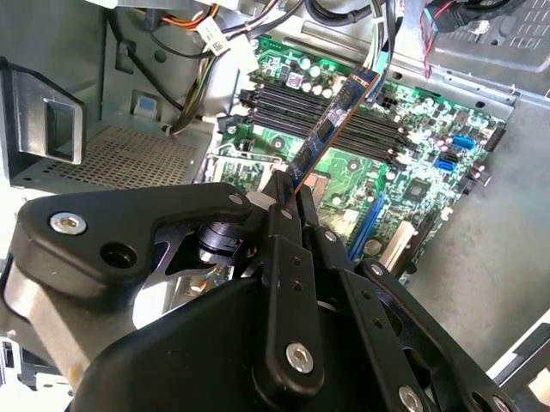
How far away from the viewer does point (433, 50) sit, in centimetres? 27.3
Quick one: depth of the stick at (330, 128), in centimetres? 15.4
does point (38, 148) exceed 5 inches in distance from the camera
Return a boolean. True
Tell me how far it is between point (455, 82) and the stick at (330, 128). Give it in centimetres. 20.9
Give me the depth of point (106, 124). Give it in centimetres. 26.7
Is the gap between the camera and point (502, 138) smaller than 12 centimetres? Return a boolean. False
